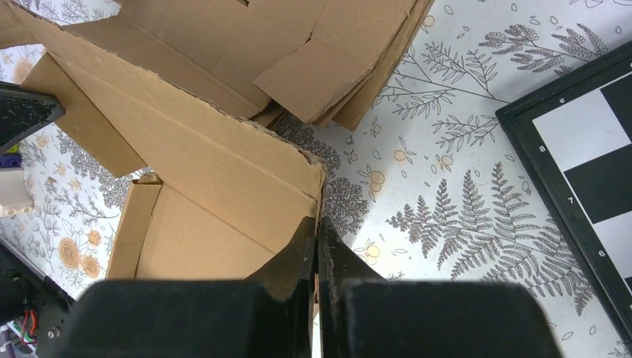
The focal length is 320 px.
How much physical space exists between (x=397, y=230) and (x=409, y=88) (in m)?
0.108

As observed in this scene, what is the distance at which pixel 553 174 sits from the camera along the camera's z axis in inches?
7.63

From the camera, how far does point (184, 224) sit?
0.304 m

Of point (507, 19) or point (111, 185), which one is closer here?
point (507, 19)

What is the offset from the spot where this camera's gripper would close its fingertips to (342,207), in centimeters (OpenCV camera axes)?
(2.0, 0.2, 11.6)

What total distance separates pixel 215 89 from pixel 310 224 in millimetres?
171

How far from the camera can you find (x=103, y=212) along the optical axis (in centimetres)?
37.0

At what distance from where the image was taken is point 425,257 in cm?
24.7

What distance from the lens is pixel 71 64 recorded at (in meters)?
0.182

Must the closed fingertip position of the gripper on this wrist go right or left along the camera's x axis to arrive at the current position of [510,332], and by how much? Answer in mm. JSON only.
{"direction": "right", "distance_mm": 19}

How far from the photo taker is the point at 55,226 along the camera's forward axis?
0.404 metres

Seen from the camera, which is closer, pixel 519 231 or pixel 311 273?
pixel 311 273

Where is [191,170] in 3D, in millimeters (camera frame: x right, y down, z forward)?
(-86, -8, 216)

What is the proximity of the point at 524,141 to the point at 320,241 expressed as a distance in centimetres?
16.0

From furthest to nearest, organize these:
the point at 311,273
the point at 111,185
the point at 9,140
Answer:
the point at 111,185, the point at 9,140, the point at 311,273

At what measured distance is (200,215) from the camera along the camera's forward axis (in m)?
0.293

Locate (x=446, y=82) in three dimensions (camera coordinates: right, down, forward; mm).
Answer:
(90, -71, 227)

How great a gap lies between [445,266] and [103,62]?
250mm

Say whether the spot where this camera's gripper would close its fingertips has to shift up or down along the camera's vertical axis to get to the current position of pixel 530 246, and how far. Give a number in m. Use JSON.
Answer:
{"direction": "down", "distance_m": 0.026}

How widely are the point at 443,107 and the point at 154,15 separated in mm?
255

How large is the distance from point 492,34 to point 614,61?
6.8cm

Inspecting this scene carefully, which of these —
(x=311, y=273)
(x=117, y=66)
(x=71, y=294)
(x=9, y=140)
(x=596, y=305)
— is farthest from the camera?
(x=71, y=294)

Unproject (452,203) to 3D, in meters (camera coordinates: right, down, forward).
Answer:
(0.097, 0.016, 0.235)

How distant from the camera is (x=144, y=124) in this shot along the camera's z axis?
7.59 inches

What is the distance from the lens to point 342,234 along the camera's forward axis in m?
0.268

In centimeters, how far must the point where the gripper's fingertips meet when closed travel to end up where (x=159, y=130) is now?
11.0

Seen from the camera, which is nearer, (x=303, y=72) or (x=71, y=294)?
(x=303, y=72)
